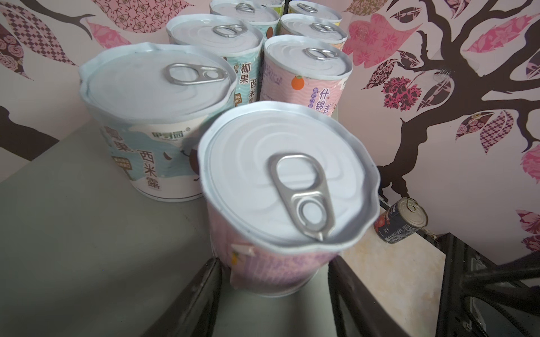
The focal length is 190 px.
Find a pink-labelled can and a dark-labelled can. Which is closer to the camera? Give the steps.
Pink-labelled can: at (278, 180), depth: about 7.2 cm
Dark-labelled can: at (400, 220), depth: about 45.6 cm
Compare the depths: 7.2 < 45.6
Answer: pink-labelled can
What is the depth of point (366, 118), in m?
0.568
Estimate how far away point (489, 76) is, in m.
0.373
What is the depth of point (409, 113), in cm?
48.9
